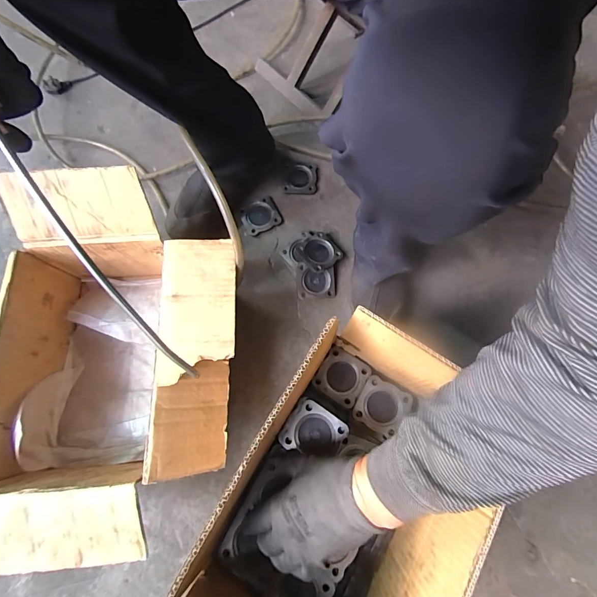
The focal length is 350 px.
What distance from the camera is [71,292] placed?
597 millimetres

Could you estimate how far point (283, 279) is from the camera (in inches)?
25.58

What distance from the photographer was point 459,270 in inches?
26.19

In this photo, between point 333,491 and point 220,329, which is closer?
point 333,491

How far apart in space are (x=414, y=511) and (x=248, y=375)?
0.366 meters

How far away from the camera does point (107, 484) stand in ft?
1.441

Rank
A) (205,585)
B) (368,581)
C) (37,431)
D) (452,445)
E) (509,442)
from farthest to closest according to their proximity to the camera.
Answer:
(37,431)
(368,581)
(205,585)
(452,445)
(509,442)

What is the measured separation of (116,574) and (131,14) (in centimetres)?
75.1

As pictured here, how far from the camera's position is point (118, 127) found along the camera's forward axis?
0.691 metres

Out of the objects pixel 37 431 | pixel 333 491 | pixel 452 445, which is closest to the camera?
pixel 452 445

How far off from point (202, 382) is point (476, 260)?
53.4 cm

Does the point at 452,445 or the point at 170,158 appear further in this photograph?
the point at 170,158

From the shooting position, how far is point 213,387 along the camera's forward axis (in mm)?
494

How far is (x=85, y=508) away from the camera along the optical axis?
432 millimetres

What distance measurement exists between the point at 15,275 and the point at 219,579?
46.6cm

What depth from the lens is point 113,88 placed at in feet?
2.302

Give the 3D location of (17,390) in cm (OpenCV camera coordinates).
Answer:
(-38.9, 12.6, 49.7)

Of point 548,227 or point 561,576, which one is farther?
point 548,227

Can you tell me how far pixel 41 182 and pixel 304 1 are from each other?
71.2 centimetres

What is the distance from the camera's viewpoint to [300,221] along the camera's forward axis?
682 mm

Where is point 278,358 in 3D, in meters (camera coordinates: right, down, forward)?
(-0.034, 0.103, 0.632)

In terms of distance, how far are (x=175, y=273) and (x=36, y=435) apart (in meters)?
0.324

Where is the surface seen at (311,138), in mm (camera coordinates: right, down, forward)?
(27, -332, 712)
